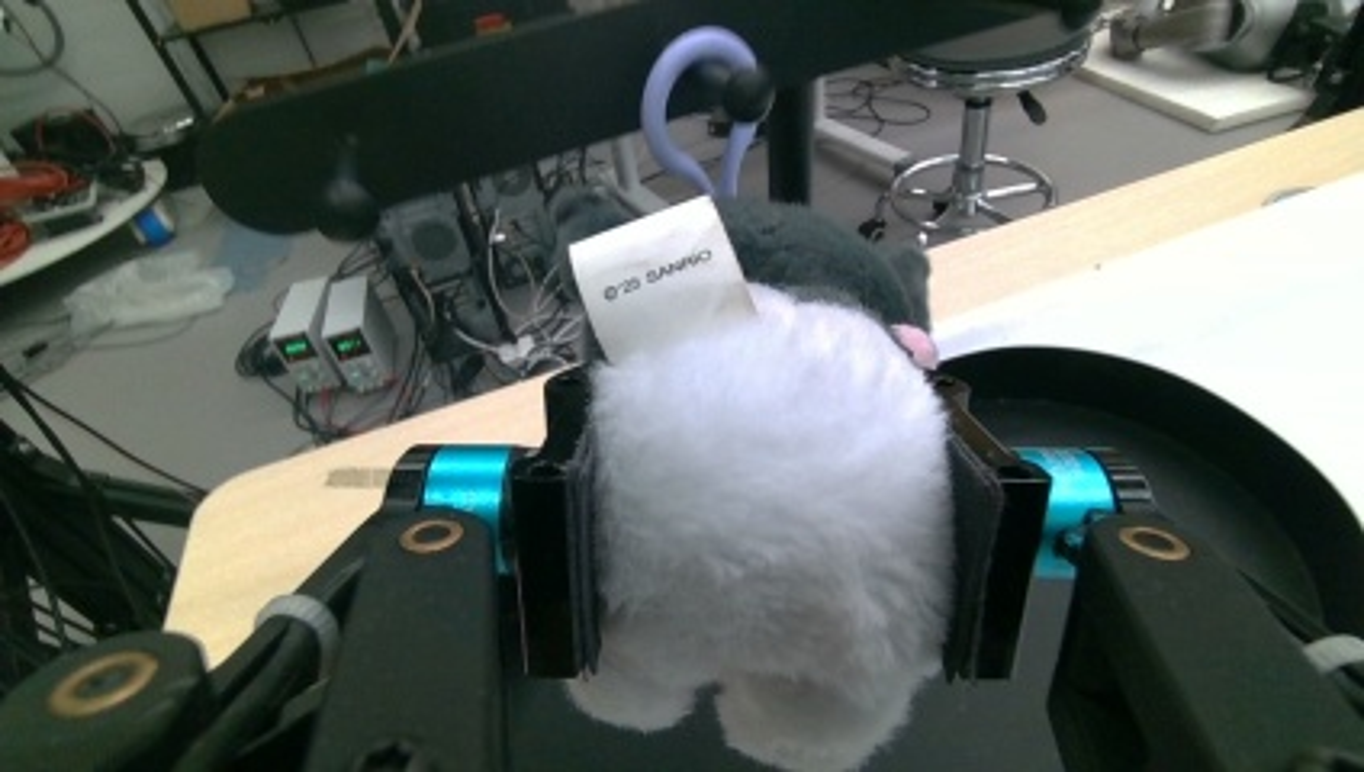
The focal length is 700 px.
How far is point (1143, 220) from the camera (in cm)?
42.3
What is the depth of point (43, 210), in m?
1.913
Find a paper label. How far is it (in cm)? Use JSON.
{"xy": [654, 268], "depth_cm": 9.9}
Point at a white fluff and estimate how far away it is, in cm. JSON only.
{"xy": [773, 496], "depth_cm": 7.7}
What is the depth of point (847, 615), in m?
0.075
